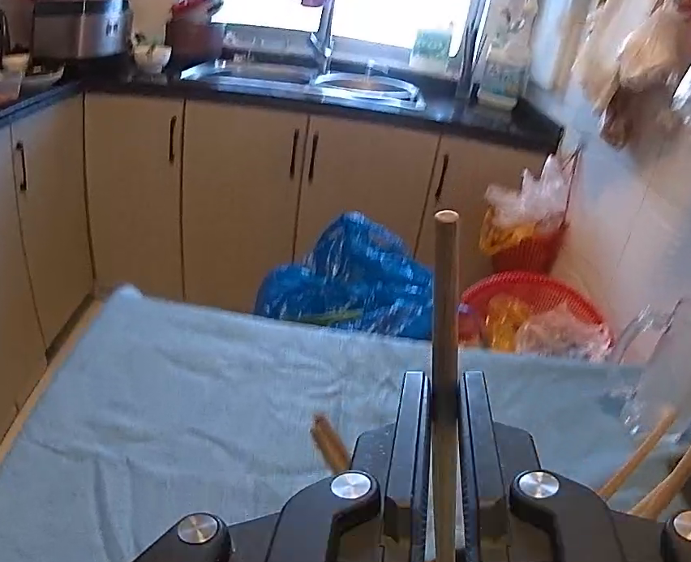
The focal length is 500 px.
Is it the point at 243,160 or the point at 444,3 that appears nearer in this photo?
the point at 243,160

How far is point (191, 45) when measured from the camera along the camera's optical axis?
151.0cm

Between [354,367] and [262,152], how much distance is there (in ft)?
3.272

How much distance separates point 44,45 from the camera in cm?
119.4

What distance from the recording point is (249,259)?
1540mm

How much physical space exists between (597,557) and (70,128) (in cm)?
156.7

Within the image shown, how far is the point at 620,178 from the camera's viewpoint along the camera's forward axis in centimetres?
93.9

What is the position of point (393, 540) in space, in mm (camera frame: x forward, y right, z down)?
(73, 6, 42)

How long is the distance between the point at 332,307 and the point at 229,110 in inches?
29.76

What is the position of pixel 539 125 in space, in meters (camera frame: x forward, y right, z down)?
(1.421, 0.595, -0.490)

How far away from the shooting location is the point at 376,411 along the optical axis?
0.465 metres

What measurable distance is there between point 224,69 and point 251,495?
4.892 ft

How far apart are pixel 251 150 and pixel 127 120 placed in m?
0.404

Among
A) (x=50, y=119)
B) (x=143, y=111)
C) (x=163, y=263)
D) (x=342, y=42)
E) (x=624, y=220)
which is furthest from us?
(x=342, y=42)

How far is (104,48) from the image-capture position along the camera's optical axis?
1.274 m

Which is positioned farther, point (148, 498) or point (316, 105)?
point (316, 105)

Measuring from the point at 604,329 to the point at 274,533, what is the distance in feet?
3.008

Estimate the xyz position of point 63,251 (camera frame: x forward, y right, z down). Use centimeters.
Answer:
(138.6, -89.3, -7.8)

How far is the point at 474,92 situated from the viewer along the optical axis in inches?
65.06

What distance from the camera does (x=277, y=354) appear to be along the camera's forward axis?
20.28 inches

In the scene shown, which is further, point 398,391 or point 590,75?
point 590,75

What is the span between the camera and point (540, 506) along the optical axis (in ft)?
0.233

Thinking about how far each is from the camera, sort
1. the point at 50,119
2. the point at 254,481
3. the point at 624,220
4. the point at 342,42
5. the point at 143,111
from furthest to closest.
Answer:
the point at 342,42, the point at 143,111, the point at 50,119, the point at 624,220, the point at 254,481
